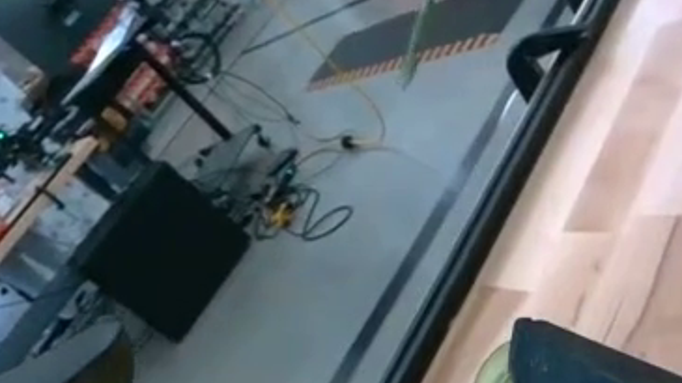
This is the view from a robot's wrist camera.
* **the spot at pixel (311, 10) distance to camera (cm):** 480
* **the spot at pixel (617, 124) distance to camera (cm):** 51
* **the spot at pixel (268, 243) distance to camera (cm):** 273
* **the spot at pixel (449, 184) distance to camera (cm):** 216
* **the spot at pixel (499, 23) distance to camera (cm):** 274
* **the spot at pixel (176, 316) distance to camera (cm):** 261
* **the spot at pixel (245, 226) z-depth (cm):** 296
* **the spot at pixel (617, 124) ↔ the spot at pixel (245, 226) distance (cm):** 256
